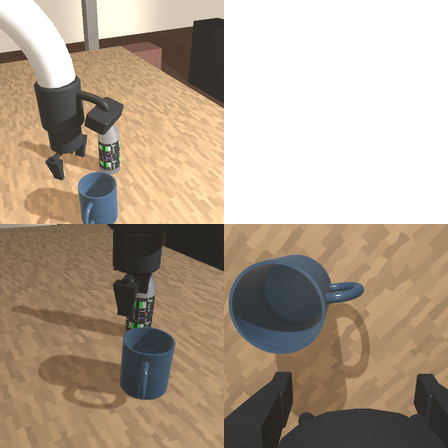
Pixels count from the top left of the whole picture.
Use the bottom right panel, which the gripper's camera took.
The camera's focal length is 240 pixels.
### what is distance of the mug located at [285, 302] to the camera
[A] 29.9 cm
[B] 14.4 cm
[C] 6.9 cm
[A] 29.9 cm

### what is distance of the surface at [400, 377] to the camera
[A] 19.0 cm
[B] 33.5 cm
[B] 33.5 cm

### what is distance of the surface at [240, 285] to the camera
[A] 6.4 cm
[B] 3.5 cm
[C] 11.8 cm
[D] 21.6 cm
[D] 21.6 cm

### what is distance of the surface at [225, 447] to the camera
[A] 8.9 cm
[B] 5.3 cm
[A] 8.9 cm

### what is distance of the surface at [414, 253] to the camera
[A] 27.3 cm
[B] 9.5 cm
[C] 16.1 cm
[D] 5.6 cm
[A] 27.3 cm

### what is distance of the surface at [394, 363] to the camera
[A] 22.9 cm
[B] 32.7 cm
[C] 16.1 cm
[B] 32.7 cm

